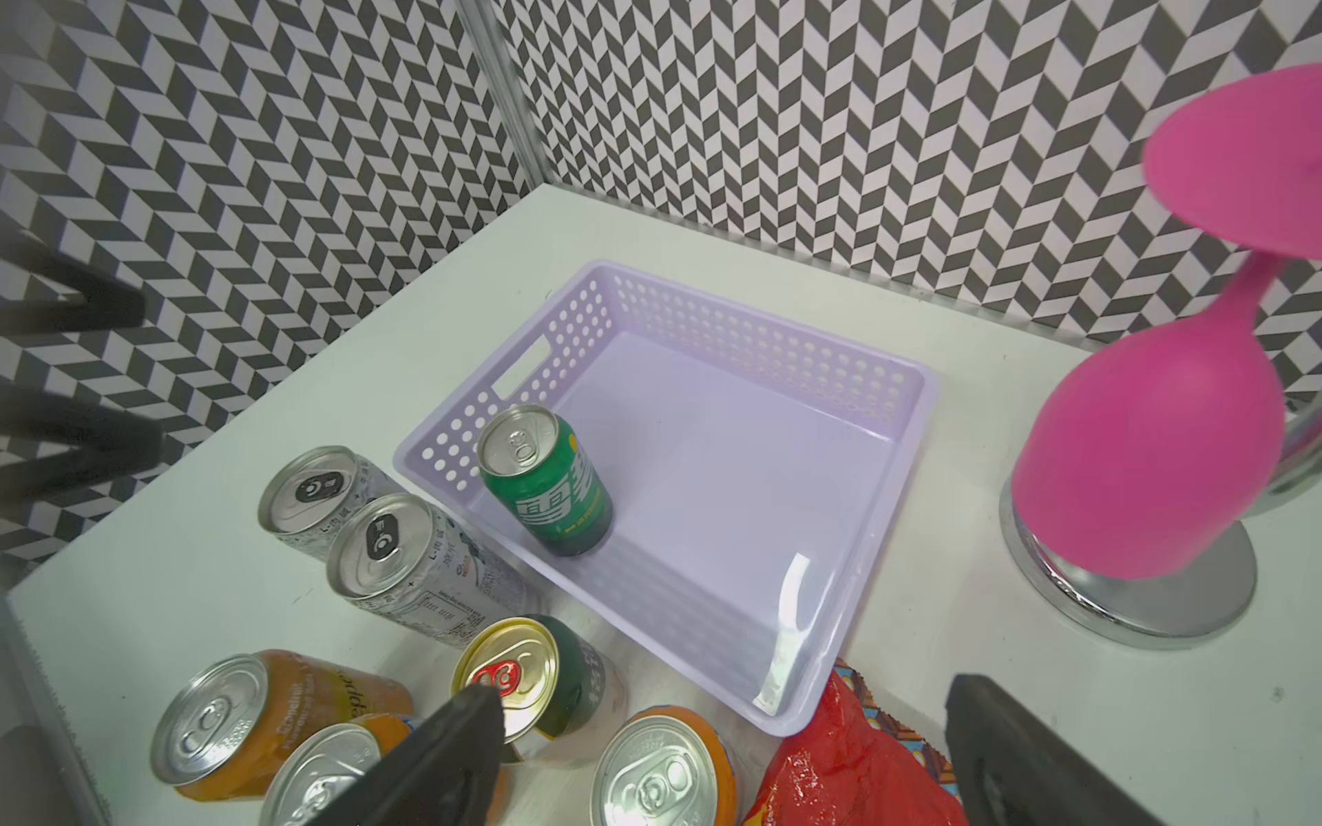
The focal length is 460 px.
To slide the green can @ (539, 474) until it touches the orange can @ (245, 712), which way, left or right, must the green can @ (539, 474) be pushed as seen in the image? Left.
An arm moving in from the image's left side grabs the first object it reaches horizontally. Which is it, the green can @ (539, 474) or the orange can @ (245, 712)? The orange can.
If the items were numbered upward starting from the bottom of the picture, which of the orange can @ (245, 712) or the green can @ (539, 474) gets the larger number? The green can.
